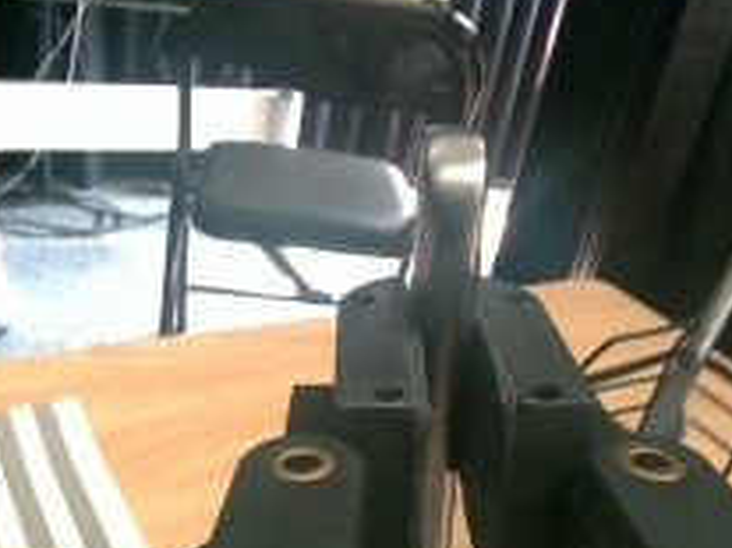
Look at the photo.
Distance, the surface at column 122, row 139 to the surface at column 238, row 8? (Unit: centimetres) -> 96.9
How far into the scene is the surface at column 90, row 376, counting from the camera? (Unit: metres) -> 0.468
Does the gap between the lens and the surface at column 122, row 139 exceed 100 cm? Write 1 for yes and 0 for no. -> 1
